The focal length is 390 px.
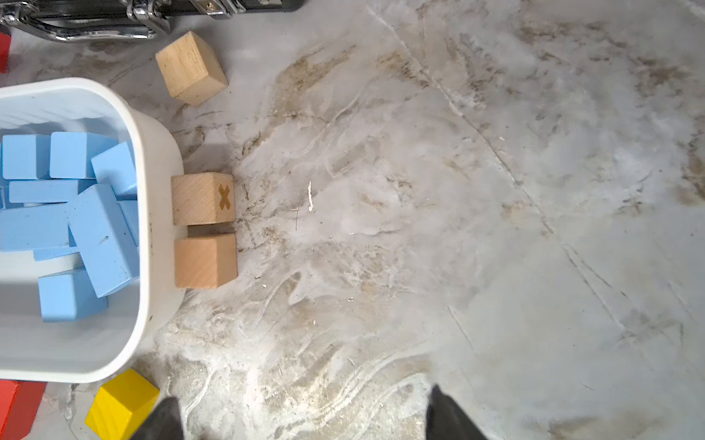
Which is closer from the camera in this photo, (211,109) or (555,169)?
(555,169)

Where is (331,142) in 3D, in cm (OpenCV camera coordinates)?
(-1.5, -4.7, 25.1)

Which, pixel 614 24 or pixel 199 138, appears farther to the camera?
pixel 199 138

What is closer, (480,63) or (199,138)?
(480,63)

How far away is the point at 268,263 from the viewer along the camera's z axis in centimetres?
26.0

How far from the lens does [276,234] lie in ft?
0.849

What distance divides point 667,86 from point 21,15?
39.7 cm

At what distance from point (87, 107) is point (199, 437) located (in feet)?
0.734

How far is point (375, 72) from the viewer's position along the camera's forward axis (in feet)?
0.804

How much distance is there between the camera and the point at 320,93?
25.0cm

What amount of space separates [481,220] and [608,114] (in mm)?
86

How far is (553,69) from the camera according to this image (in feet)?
0.765

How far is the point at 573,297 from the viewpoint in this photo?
0.239 m

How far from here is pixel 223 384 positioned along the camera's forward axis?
26.9 cm

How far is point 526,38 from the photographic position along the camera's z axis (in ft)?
0.767

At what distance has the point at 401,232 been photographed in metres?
0.249

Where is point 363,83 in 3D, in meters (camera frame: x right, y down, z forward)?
(0.006, -0.082, 0.246)

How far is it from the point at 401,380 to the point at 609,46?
0.216 metres

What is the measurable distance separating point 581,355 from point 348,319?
0.131 meters

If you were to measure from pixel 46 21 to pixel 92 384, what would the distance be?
0.255m

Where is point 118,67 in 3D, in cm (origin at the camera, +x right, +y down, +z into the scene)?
(-17.6, -10.7, 26.7)
